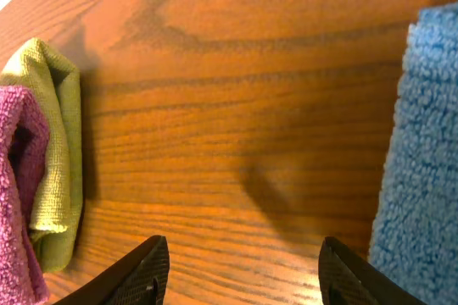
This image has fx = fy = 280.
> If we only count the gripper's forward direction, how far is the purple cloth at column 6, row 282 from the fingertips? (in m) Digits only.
0.037
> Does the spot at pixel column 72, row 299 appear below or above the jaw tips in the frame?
below
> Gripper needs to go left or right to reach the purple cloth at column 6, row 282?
left
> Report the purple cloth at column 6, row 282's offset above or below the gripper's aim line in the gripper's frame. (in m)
down 0.064
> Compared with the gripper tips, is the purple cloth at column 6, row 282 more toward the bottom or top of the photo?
bottom
